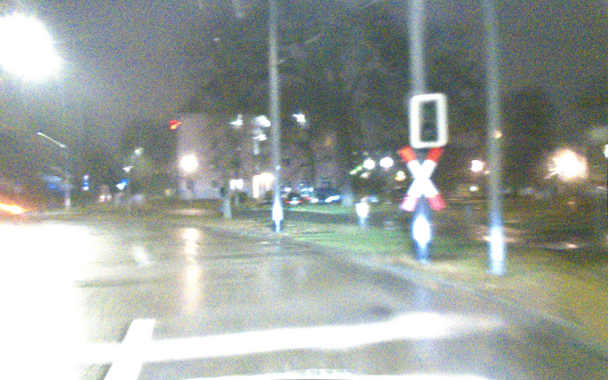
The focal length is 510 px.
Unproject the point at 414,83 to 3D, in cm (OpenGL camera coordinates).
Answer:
(685, 642, -3329)

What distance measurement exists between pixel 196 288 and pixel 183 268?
6.80ft

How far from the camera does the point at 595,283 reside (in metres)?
7.49

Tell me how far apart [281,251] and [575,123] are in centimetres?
831

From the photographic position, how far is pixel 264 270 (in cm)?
996

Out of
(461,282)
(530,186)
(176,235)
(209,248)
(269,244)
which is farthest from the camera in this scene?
(530,186)

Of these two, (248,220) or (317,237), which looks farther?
(248,220)

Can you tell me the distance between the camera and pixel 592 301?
610cm

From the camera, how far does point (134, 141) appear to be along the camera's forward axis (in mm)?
31815

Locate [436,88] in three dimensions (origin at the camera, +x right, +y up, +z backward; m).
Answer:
(8.81, 6.48, -35.36)

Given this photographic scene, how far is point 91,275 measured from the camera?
31.7 ft

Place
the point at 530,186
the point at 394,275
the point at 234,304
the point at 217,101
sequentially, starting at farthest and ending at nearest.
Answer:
1. the point at 530,186
2. the point at 217,101
3. the point at 394,275
4. the point at 234,304

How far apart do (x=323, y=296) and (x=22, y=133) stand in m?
34.7

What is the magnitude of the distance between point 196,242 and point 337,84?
1437 centimetres

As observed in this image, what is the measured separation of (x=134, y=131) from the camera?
3191cm

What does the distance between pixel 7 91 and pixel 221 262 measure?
33.3 meters

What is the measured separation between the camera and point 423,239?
15.0 m

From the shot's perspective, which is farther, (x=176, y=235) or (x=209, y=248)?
(x=176, y=235)

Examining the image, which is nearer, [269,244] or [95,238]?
[269,244]

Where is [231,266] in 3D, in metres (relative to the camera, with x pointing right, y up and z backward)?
(-1.57, -1.54, -10.40)

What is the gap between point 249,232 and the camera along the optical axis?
1808 centimetres

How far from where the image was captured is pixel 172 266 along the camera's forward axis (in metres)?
10.4

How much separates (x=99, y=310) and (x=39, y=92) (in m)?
33.8
